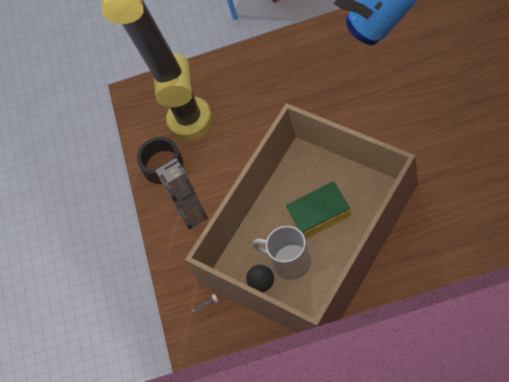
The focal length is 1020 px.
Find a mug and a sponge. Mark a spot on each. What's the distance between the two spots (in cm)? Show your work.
Mug: at (286, 252), depth ≈ 208.6 cm
Sponge: at (319, 209), depth ≈ 208.1 cm
Gap in the image plane ≈ 11.1 cm
Depth gap = 208.6 - 208.1 = 0.5 cm
Total distance = √(gap in the image plane² + depth gap²) = √(11.1² + 0.5²) = 11.1 cm
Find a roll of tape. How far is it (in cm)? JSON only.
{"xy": [151, 150], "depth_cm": 225.3}
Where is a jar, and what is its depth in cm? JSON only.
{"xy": [378, 19], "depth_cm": 197.5}
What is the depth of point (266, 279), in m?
2.017
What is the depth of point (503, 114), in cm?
215.2
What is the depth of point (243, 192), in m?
2.091
